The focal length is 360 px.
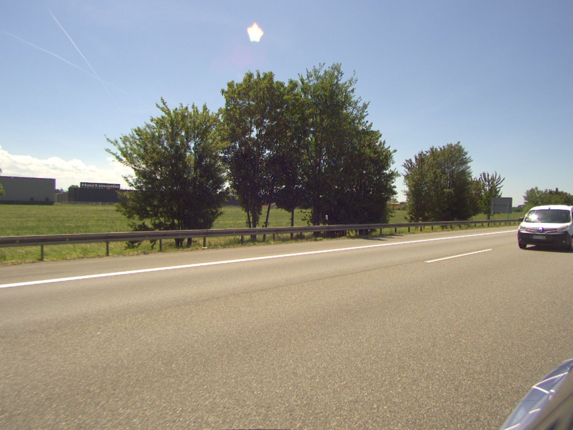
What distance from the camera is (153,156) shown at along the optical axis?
1650 centimetres

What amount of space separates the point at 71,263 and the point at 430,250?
490 inches

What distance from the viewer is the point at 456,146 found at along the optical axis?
144 ft

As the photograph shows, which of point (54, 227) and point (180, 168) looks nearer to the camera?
point (180, 168)

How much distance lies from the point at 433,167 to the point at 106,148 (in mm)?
33248

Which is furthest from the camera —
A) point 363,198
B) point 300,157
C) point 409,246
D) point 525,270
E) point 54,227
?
point 54,227

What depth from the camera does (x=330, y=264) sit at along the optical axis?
32.9 feet

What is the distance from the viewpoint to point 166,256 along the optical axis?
37.9 ft

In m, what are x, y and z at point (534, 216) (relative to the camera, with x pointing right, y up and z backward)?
(11.17, -0.05, -17.01)

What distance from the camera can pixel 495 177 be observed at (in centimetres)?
5774

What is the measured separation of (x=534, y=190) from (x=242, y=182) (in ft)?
264

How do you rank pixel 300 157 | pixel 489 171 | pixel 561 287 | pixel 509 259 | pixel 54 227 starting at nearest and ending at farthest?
pixel 561 287 < pixel 509 259 < pixel 300 157 < pixel 54 227 < pixel 489 171

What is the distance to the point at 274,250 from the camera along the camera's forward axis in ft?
44.3

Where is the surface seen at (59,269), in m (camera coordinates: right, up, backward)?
(-5.79, -1.33, -8.65)

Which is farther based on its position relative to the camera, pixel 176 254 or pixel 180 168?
pixel 180 168

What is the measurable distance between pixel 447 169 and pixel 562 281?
37.0 meters

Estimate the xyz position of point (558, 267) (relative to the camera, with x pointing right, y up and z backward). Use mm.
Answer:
(7255, -1342, -10159)

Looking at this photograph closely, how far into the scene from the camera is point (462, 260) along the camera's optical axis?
11144mm

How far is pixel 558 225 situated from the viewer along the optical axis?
14794 mm

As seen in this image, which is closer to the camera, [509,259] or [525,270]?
[525,270]

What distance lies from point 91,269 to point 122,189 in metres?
9.46

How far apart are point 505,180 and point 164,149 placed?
56.6 m

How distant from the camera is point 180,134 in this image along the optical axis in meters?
18.2
